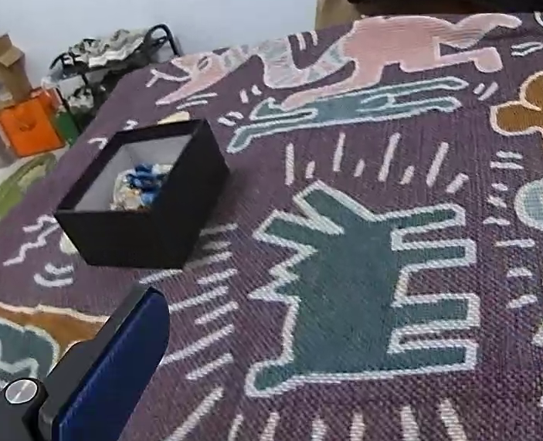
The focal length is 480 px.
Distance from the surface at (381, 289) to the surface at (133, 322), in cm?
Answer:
20.7cm.
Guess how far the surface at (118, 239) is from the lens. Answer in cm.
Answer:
35.0cm.
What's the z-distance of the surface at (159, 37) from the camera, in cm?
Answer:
193.5cm.
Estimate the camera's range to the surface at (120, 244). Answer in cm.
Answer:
35.4cm.
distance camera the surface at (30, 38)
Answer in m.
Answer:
2.201m.
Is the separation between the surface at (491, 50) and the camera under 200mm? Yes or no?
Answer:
No.
